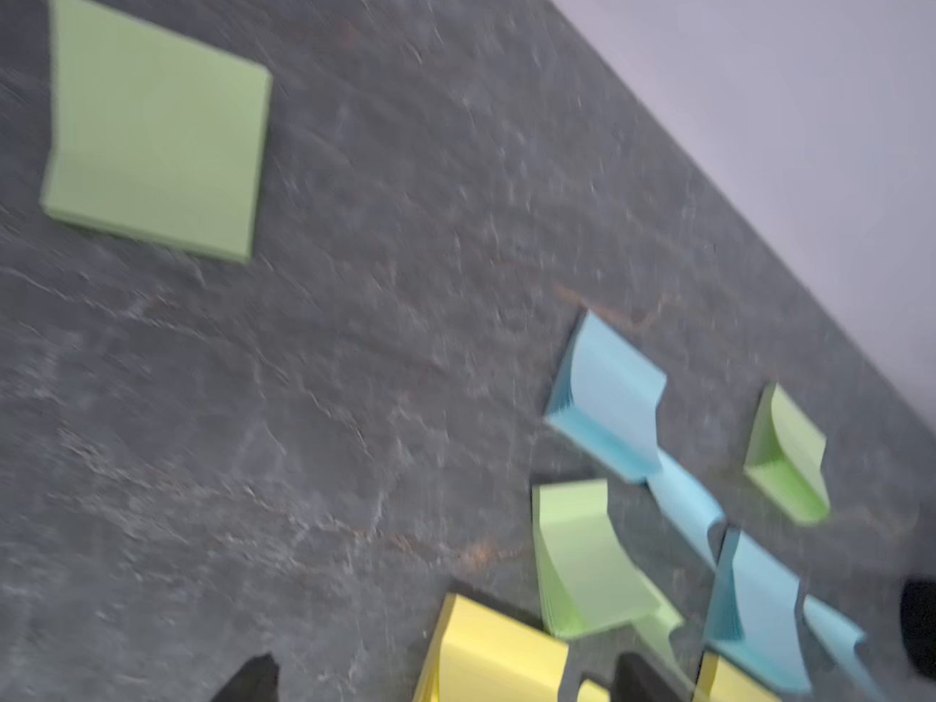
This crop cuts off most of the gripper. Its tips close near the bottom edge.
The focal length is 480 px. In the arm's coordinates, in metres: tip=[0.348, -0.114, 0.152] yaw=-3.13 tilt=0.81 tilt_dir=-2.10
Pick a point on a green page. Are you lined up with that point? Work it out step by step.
Green page: at (162, 106)
Where the gripper would land if it went straight down: (286, 590)
Offset right in the picture ≈ -0.067 m
Offset up in the picture ≈ 0.193 m
Picture right, in the arm's axes = (cos(yaw), sin(yaw)) = (cos(-3.13), sin(-3.13)) = (-1.000, -0.012)
Picture up, in the arm's axes = (-sin(yaw), cos(yaw)) = (0.012, -1.000)
Move = offset right × picture right + offset up × picture up = -0.067 × (-1.000, -0.012) + 0.193 × (0.012, -1.000) = (0.069, -0.192) m
Target = tip + move = (0.348, -0.114) + (0.069, -0.192) = (0.417, -0.306) m
Length of the move = √(0.069² + (-0.192)²) = 0.204 m
Lined up (within 0.02 m)? 0.204 ≥ 0.02, so no
